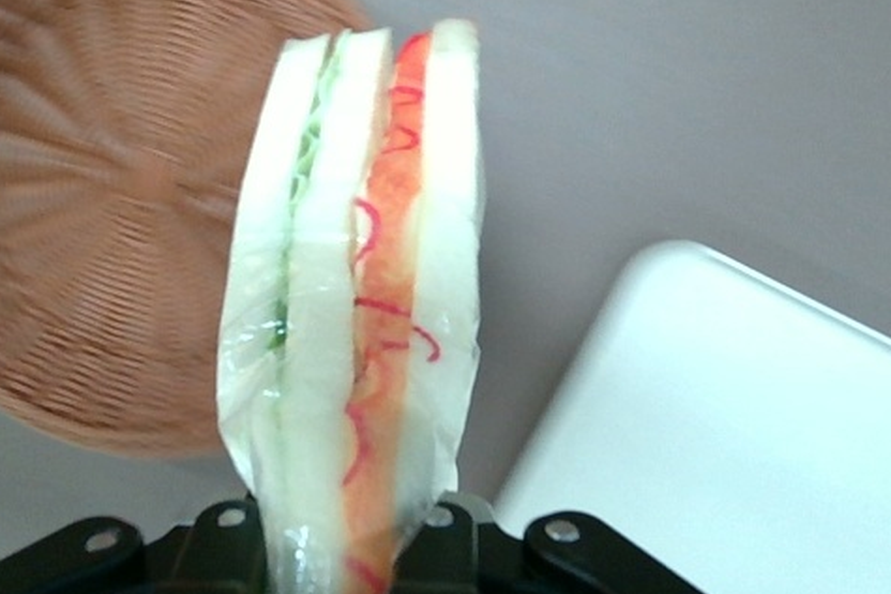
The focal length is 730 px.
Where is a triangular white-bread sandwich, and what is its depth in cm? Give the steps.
Position in the image: (351, 293)
Edges: (223, 338), (474, 346)
Apparent size = √((474 − 223)² + (346 − 338)²) = 251 px
True size ≈ 4.6 cm
Depth = focal length × true size / apparent size = 730 × 4.6 / 251 = 13.4 cm
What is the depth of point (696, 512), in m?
0.418
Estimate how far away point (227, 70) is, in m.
0.399
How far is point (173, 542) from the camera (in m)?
0.112
